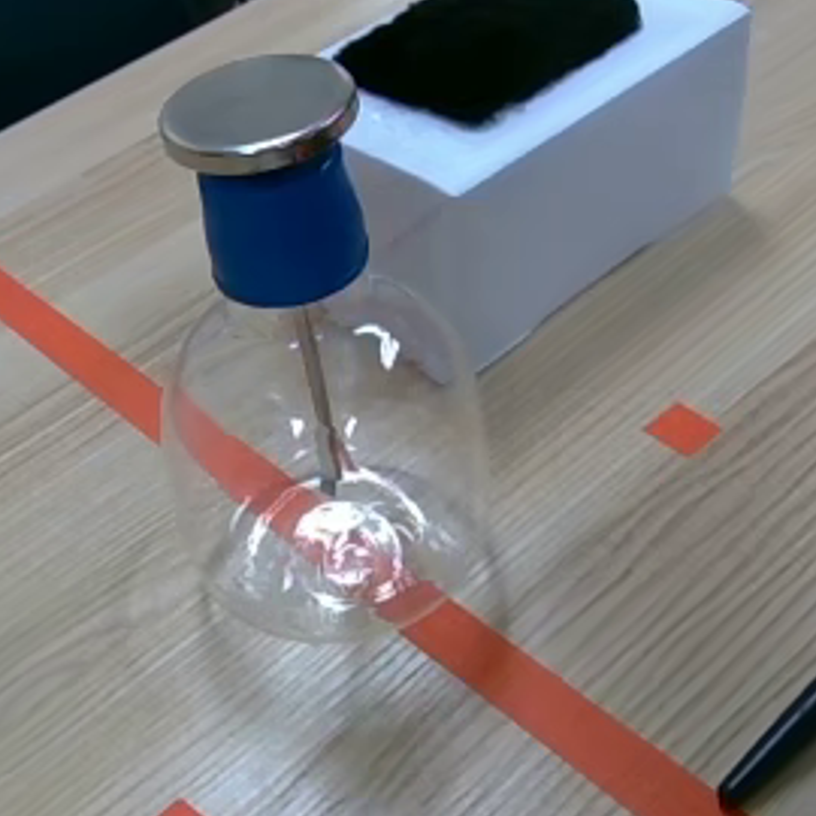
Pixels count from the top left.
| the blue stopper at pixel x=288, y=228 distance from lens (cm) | 27.9 |
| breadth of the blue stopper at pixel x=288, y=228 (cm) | 3.7 |
